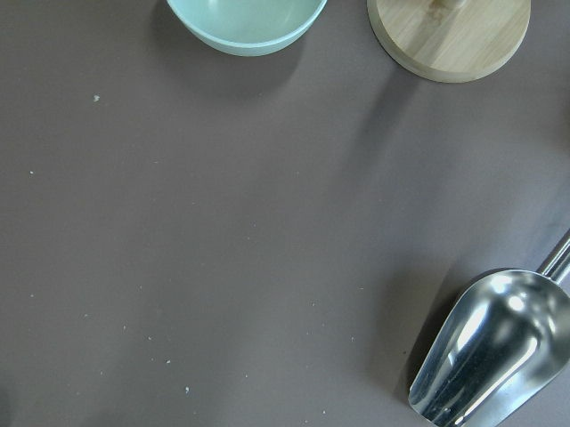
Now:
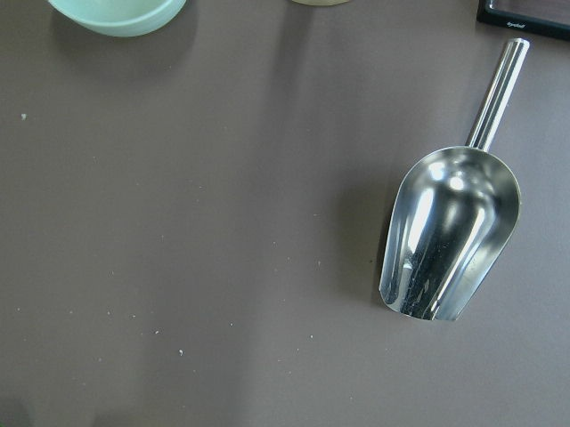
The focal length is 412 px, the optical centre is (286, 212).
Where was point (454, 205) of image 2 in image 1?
[507, 324]
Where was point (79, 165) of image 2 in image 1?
[139, 165]
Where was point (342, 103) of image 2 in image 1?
[421, 183]
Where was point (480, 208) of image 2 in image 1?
[533, 337]
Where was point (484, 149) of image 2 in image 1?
[557, 282]
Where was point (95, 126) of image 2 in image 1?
[167, 131]
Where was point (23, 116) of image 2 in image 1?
[96, 97]
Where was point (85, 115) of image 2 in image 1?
[160, 116]
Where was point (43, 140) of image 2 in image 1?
[109, 129]
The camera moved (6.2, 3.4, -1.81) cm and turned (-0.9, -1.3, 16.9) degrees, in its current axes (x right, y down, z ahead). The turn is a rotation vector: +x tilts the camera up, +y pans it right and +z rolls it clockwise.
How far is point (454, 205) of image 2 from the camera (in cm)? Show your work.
Match in image 1: (507, 324)
Lens distortion: small
With the camera's turn undone = (507, 324) rotated by (0.9, 1.3, -16.9) degrees = (541, 248)
Shift in x = 541 - 454 = 87 px
Pixels from centre = 541 - 286 = 255 px
Depth = (focal length × move right - pixels from centre × move ahead) / shift = (412 × 6.2 - 255 × (-1.81)) / 87 = (2554.4 - (-461.55)) / 87 = 3015.95 / 87 = 34.7 cm
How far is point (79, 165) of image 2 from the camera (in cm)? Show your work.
Match in image 1: (139, 165)
Lens distortion: small
With the camera's turn undone = (139, 165) rotated by (0.9, 1.3, -16.9) degrees = (141, 202)
Shift in x = 141 - 79 = 62 px
Pixels from centre = 141 - 286 = -145 px
Depth = (focal length × move right - pixels from centre × move ahead) / shift = (412 × 6.2 - (-145) × (-1.81)) / 62 = (2554.4 - 262.45) / 62 = 2291.95 / 62 = 37.0 cm
